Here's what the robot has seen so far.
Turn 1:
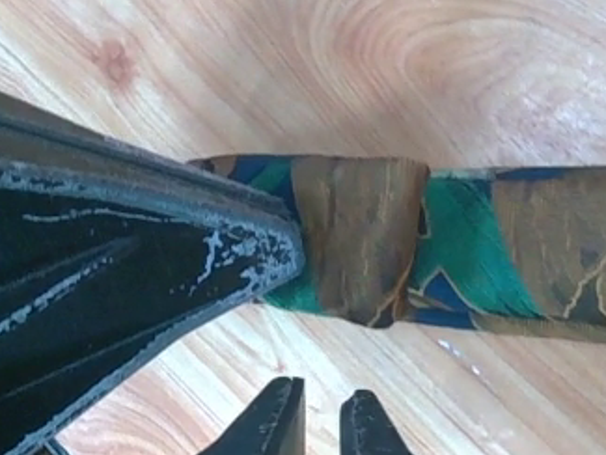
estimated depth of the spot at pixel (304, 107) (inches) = 8
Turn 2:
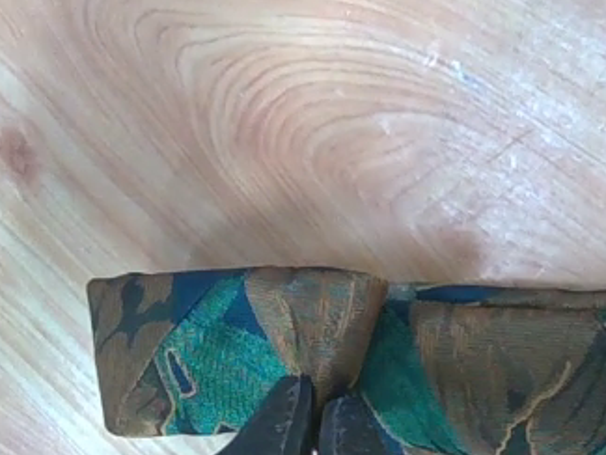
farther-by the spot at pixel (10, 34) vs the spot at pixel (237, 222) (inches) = 1
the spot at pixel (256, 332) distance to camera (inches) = 6
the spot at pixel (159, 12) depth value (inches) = 7
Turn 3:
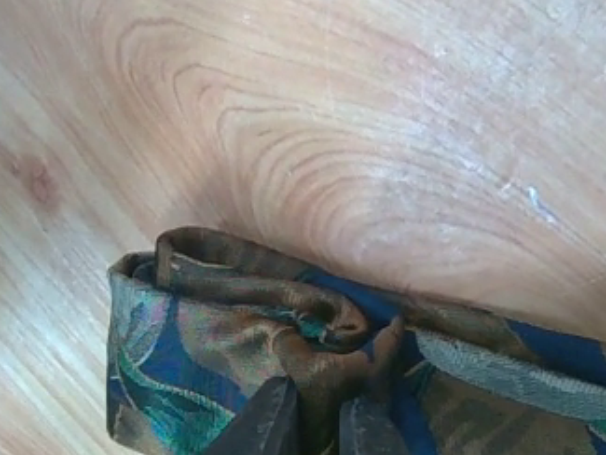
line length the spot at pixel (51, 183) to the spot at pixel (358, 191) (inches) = 3
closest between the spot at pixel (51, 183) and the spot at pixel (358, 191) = spot at pixel (358, 191)
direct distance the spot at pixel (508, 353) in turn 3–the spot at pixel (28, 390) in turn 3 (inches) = 6
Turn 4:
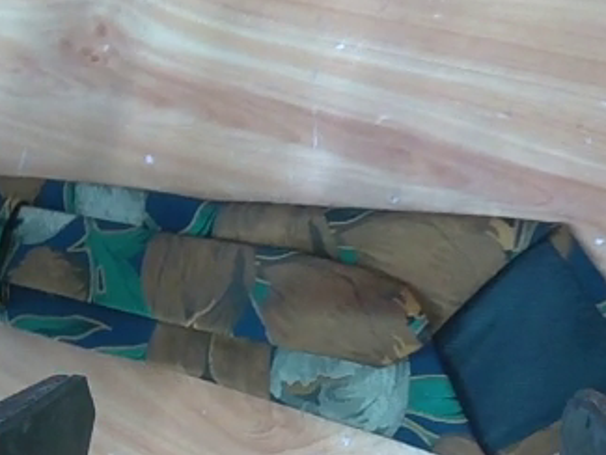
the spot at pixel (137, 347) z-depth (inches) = 12
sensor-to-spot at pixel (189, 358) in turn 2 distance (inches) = 6
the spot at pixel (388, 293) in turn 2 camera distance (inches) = 6
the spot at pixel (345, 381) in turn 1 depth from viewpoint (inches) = 8
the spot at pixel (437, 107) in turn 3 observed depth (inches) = 6
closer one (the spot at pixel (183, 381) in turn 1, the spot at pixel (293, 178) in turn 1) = spot at pixel (293, 178) in turn 1
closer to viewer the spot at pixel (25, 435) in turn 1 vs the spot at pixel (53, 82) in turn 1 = spot at pixel (25, 435) in turn 1
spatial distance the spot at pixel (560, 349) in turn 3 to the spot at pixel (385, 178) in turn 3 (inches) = 2
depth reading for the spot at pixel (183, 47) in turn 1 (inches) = 9
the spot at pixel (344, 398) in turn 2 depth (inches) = 5
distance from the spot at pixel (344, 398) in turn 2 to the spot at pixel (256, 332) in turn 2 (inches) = 1
